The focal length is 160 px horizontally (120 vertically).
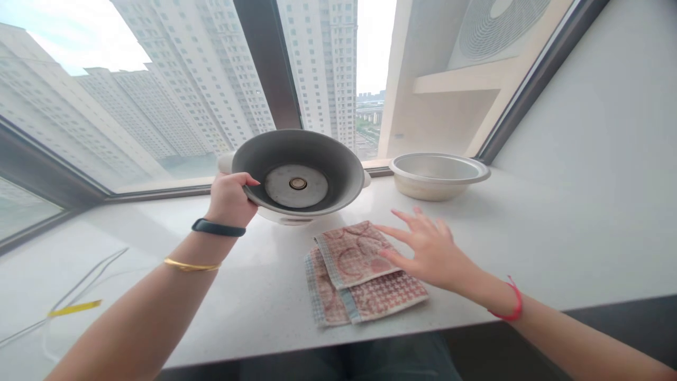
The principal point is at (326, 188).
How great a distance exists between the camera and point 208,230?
207mm

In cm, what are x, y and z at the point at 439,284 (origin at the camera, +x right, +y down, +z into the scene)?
(14.0, 15.8, 20.3)

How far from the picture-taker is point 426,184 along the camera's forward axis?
1.343 feet

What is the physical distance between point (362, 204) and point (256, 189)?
0.49 meters

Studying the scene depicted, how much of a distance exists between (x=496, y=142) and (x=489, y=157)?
0.233ft

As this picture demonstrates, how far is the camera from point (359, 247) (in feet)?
1.07

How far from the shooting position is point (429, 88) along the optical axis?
991 millimetres

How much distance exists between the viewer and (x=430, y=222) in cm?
28.7

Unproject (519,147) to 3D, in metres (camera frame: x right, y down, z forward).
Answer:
(0.607, -0.172, 0.516)

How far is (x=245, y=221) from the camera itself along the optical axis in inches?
9.29

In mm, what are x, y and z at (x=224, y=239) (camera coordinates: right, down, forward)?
(-141, 93, 223)

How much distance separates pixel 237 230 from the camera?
230mm

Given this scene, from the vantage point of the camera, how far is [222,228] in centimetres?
21.5

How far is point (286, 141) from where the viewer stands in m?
0.32
